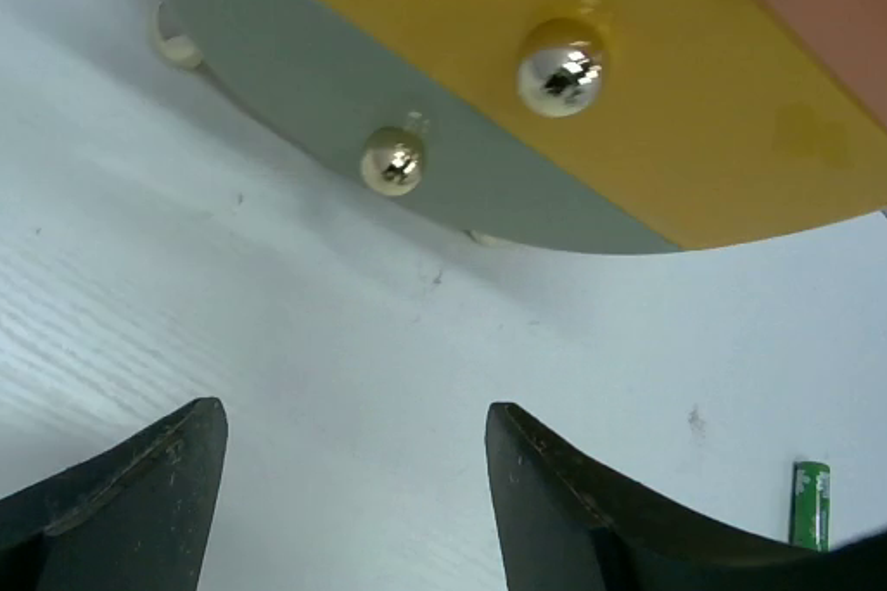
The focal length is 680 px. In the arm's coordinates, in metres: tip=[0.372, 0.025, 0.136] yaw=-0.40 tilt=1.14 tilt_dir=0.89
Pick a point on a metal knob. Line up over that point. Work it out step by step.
Metal knob: at (393, 163)
Where the gripper would land: (203, 432)
Offset right in the picture ≈ 0.039 m
Offset up in the picture ≈ 0.087 m
Picture right, in the arm's axes = (cos(yaw), sin(yaw)) = (cos(-0.40), sin(-0.40)) = (0.921, -0.389)
Picture up, in the arm's axes = (-sin(yaw), cos(yaw)) = (0.389, 0.921)
Move = offset right × picture right + offset up × picture up = 0.039 × (0.921, -0.389) + 0.087 × (0.389, 0.921) = (0.070, 0.065) m
Target = tip + move = (0.372, 0.025) + (0.070, 0.065) = (0.442, 0.090) m
Length of the move = √(0.070² + 0.065²) = 0.096 m
Lined up to begin with (within 0.02 m)? 0.096 ≥ 0.02, so no
